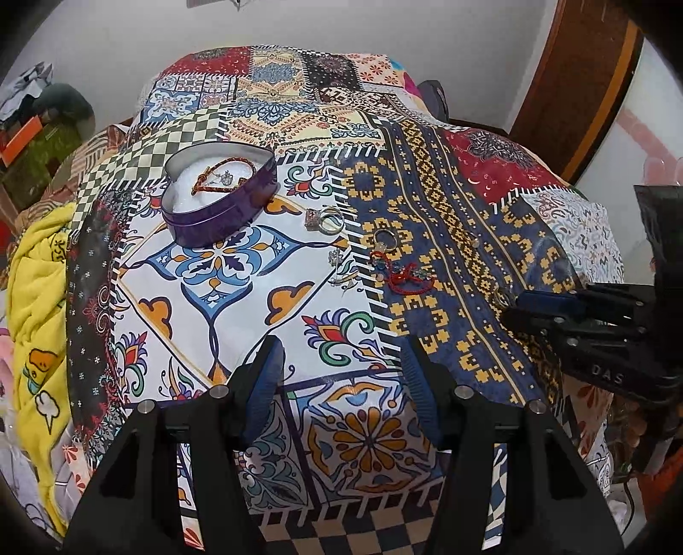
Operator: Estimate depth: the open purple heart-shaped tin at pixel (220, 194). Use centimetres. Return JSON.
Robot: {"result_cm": 17.2}
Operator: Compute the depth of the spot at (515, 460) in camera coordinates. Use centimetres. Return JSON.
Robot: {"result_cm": 4.9}
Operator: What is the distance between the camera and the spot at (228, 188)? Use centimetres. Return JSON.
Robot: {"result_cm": 17.1}
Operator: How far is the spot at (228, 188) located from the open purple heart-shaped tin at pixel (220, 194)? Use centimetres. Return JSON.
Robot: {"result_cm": 0.8}
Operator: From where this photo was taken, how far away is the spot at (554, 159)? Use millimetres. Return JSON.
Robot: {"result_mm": 1241}
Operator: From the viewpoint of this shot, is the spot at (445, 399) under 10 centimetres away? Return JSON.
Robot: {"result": true}
